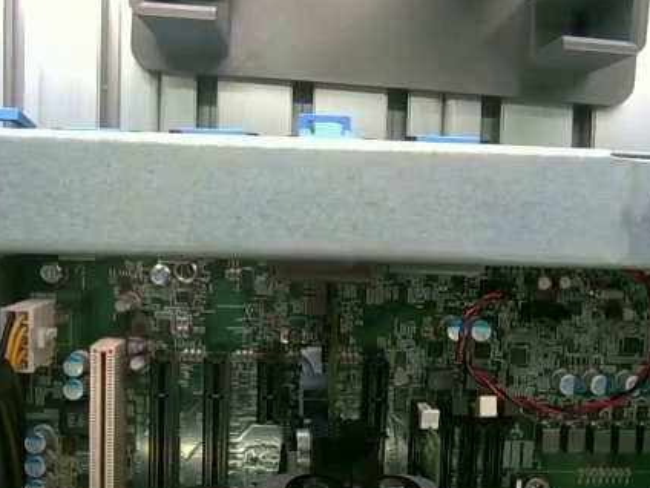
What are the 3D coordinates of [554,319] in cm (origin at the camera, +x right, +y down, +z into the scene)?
(9.0, 3.0, 23.8)

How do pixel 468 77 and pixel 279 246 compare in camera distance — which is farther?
pixel 468 77

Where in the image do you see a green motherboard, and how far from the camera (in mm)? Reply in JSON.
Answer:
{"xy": [546, 332], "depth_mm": 241}

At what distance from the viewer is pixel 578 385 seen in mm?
239

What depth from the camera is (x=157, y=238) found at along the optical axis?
0.082 m

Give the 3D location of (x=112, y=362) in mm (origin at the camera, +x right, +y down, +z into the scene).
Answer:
(-78, 43, 219)

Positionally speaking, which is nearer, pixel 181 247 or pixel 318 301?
pixel 181 247

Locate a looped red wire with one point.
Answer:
[571,350]

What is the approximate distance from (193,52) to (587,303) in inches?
7.36

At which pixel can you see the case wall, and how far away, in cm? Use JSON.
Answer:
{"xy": [238, 194], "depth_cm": 8.2}

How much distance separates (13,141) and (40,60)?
193 millimetres

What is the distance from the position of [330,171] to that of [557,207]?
32mm

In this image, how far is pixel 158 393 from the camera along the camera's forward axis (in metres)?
0.229

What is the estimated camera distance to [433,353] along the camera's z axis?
0.238m

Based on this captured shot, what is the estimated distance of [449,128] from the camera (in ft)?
0.847

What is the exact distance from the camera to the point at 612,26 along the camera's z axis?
0.226 meters

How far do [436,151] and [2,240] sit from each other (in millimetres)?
61

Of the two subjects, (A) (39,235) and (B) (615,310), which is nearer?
(A) (39,235)

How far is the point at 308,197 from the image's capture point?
0.272ft

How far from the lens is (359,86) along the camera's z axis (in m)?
0.255
